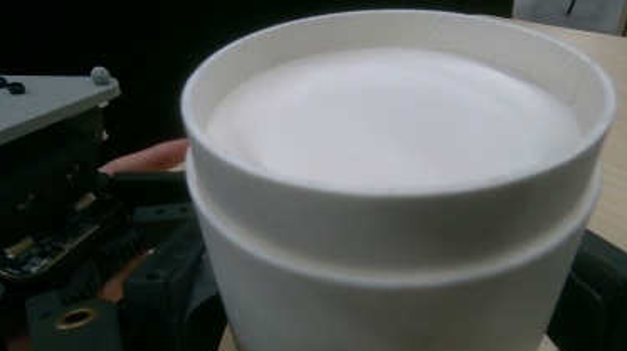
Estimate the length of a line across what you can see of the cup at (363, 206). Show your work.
Actual span ≈ 6.0 cm
Opposite edges: (195, 206), (592, 206)
Span in pixels = 592 - 195 = 397 px
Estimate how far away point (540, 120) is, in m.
0.07
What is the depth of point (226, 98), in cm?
7.5
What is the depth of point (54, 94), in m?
0.13
